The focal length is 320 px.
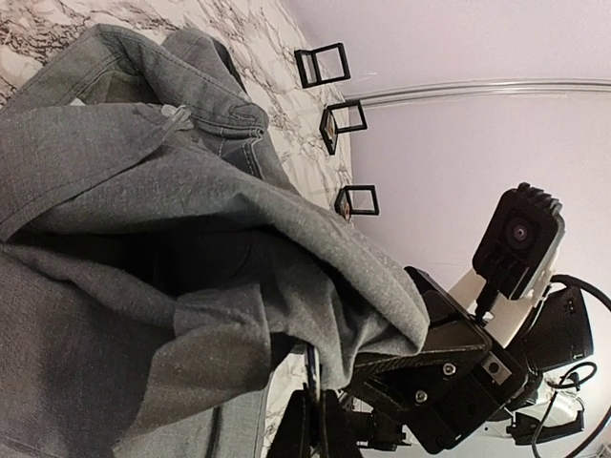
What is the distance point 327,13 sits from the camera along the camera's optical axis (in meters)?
0.51

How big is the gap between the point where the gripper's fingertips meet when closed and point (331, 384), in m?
0.01

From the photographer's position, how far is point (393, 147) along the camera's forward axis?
31.88 inches

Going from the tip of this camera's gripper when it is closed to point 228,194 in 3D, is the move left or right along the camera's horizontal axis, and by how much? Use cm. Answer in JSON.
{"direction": "left", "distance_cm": 2.7}

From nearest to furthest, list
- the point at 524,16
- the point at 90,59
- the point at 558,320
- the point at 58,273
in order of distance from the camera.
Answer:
the point at 58,273 < the point at 90,59 < the point at 558,320 < the point at 524,16

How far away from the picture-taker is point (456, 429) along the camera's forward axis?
0.14 metres

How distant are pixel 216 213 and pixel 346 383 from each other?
0.07 m

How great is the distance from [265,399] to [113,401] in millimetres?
231

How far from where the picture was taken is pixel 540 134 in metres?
0.67

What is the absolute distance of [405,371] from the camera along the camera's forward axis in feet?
0.49

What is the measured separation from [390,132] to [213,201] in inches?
31.53

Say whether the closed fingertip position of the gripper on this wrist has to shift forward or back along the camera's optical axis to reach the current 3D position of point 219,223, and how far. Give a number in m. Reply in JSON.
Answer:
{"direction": "forward", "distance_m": 0.023}

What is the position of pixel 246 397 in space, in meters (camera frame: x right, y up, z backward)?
(-0.067, -0.167, -0.298)

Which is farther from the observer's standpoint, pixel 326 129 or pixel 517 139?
pixel 517 139

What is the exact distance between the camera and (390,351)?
4.51 inches

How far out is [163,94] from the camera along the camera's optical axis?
181 millimetres

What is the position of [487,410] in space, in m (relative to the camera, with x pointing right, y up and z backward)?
(0.093, -0.093, -0.136)

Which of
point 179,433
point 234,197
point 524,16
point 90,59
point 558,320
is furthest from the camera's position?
point 524,16

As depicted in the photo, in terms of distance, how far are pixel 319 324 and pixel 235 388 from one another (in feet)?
0.11

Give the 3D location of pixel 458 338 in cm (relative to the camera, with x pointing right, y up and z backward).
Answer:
(7.0, -4.9, -13.7)

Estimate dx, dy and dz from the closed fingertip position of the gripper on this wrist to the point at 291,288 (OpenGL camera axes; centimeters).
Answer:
(-0.7, 3.6, -1.0)

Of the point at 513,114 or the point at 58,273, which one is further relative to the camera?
the point at 513,114

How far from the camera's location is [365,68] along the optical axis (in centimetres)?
69.1

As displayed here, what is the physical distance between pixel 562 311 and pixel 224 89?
0.27m

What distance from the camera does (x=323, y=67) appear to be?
0.58 metres

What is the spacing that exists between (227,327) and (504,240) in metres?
0.13

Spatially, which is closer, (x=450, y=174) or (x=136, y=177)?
(x=136, y=177)
